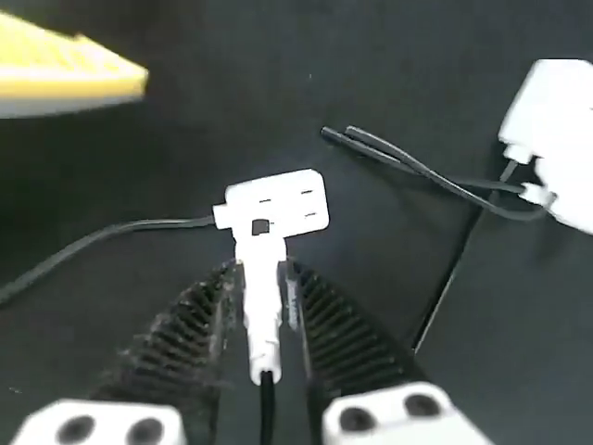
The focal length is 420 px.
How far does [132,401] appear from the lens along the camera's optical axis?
3.10 inches

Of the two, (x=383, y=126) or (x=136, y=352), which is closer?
(x=136, y=352)

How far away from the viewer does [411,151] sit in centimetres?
23.9

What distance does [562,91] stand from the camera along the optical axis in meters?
0.23

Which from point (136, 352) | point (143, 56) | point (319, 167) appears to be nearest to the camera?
point (136, 352)

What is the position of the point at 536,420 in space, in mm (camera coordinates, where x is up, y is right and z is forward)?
(-149, 179, 307)

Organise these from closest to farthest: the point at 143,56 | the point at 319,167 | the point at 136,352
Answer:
the point at 136,352 → the point at 143,56 → the point at 319,167

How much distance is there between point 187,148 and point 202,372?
146mm

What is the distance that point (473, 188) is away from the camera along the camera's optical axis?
24.9cm

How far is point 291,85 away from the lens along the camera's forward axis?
0.712 feet

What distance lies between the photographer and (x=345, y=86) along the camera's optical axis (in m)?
0.22

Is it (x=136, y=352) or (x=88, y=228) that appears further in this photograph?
(x=88, y=228)

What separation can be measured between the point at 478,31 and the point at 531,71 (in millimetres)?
42

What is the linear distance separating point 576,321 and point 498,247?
3.54 inches

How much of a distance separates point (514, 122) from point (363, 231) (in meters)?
0.11

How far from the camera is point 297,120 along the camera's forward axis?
0.727ft

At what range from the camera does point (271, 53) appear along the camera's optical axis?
0.21 m

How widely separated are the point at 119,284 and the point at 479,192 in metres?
0.21

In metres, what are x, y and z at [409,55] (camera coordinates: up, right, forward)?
(0.086, 0.063, 0.226)

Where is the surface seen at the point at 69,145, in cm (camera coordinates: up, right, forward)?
(3.4, -10.6, 20.3)

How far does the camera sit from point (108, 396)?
0.08 m

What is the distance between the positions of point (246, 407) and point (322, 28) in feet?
0.72

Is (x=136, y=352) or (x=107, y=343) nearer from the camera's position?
(x=136, y=352)
